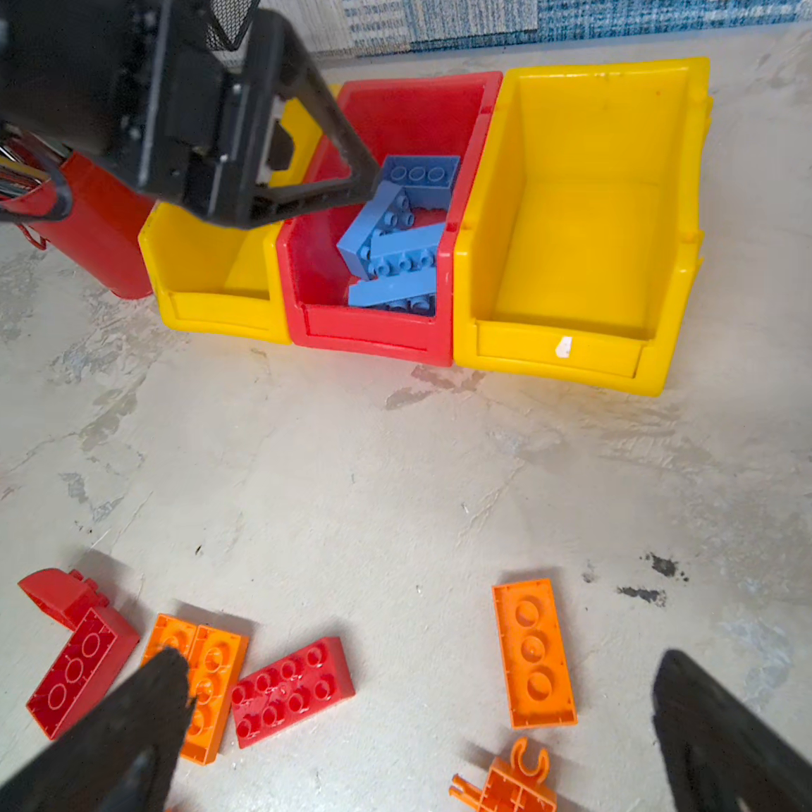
Question: Horizontally speaking, is the blue lego at (426,174) between the red lego at (299,685) and the left edge of the image?
Answer: no

Question: Which direction, right or left, is a sideways-moving arm going if it passes over the red lego at (299,685) before the blue lego at (426,174)?
Answer: right

